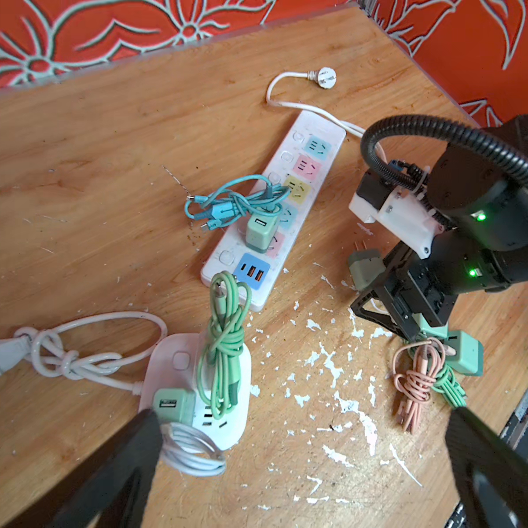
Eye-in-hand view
In top-left-origin pixel coordinates, is the y of the white power strip at (301, 163) minus the y of the plug at (4, 353) negative or positive? Format: JSON
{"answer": "negative"}
If the plug at (4, 353) slid into the white power strip at (301, 163), which way would the white power strip at (301, 163) get knocked from the camera's view, right or left? Format: JSON
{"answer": "right"}
If the gripper shifted slightly left, as seen from its camera, would its distance to the plug at (4, 353) become smaller or larger? Format: JSON
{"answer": "smaller"}
When painting this scene from back to front, would the white power strip at (301, 163) be painted before the plug at (4, 353)? Format: JSON
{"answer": "yes"}
